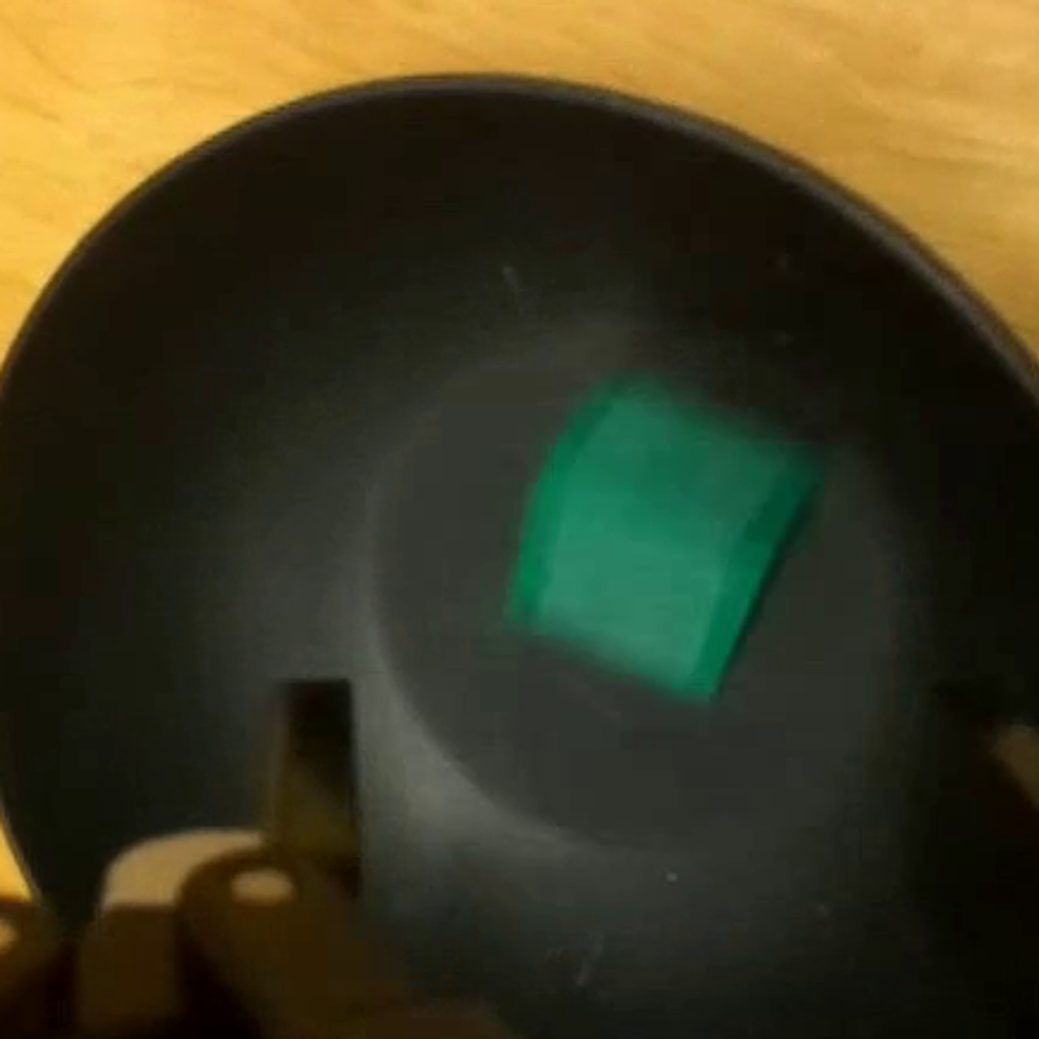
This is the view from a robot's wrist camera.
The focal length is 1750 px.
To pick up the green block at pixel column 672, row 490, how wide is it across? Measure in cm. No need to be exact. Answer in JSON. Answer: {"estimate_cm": 4}
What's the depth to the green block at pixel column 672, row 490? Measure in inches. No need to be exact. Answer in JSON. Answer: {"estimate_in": 10}
